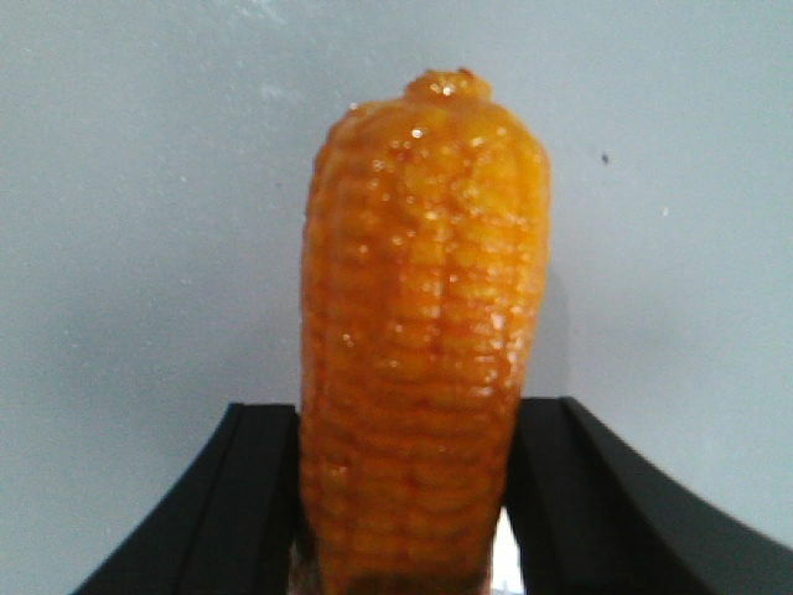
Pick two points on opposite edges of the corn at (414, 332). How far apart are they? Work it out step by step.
Real size ≈ 3.6 cm
Endpoints: (303, 328), (531, 338)
Size in pixels = √((531 - 303)² + (338 - 328)²) = 228 px
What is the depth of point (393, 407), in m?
0.091
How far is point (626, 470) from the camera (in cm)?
8.6
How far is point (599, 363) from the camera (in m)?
0.147
